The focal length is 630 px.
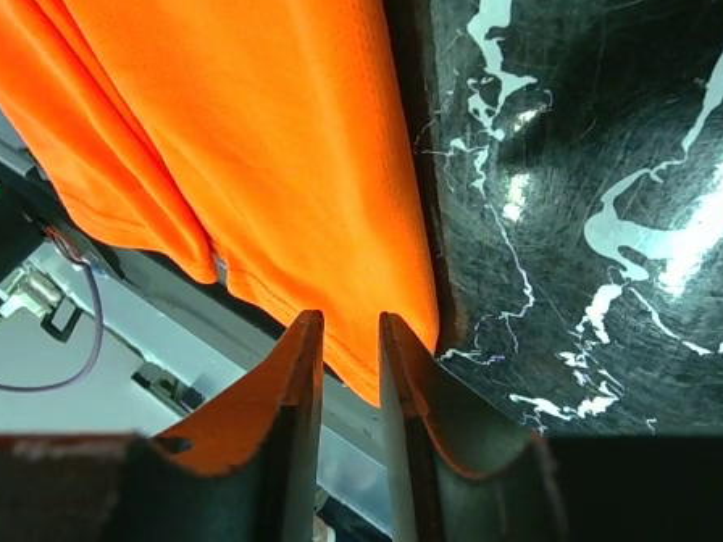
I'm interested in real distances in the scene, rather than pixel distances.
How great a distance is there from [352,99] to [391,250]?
5.3 cm

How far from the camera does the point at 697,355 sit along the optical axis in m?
0.139

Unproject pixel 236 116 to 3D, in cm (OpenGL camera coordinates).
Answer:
(-3.4, 4.2, -16.9)

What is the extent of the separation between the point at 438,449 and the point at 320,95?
8.9 centimetres

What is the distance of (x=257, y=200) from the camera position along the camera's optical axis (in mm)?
198

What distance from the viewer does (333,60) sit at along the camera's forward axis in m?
0.118

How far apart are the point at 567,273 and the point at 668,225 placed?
3.3 cm

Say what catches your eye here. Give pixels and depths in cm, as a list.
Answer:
- orange t-shirt (238, 55): 14.7 cm

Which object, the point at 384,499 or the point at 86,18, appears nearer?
the point at 86,18

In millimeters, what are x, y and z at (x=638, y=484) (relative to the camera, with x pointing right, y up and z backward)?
(14, -11, -33)

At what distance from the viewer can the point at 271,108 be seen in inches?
6.20

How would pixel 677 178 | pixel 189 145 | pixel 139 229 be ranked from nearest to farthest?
pixel 677 178 < pixel 189 145 < pixel 139 229

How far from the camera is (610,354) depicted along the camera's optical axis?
0.524 feet

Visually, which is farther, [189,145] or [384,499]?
[384,499]

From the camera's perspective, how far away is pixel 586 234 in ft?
0.425

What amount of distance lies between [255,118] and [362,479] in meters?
0.446

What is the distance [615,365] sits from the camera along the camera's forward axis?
0.535 feet

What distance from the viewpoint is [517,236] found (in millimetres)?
145
